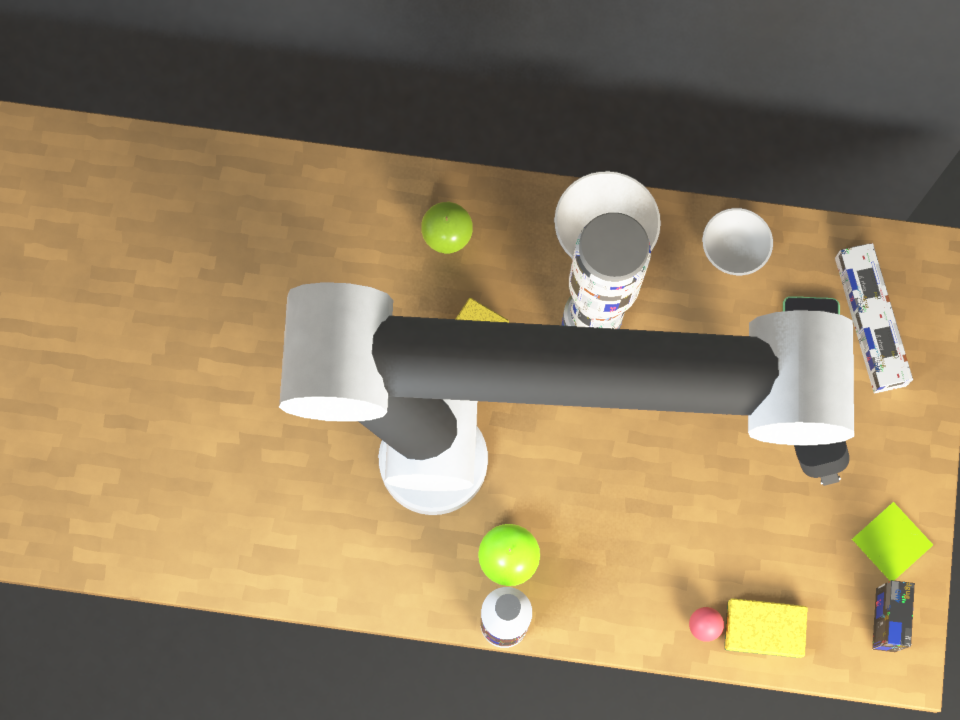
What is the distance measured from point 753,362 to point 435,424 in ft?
1.324

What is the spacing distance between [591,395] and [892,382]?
672 mm

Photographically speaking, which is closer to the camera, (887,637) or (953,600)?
(887,637)

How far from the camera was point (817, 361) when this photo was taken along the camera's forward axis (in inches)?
68.40

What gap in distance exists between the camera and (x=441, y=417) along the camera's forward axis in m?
1.993

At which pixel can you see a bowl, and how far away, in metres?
(737, 241), 2.343 metres

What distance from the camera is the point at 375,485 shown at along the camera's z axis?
2.260 m

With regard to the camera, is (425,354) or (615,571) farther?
(615,571)

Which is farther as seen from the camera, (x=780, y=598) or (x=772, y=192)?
(x=772, y=192)

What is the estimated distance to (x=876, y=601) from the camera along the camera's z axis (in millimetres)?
2222

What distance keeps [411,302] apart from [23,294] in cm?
51.0

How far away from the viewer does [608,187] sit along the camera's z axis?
2.341 meters

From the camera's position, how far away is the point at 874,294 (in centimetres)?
229.2

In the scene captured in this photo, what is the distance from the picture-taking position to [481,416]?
2.284 metres

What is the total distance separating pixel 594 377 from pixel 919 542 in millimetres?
717

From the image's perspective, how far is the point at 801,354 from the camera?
1.739 metres

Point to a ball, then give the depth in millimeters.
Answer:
[706,624], 2178 millimeters

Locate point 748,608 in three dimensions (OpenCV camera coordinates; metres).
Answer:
(0.335, 0.310, 2.202)

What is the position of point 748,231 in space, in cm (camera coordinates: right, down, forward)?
(35.7, -17.1, 234.4)
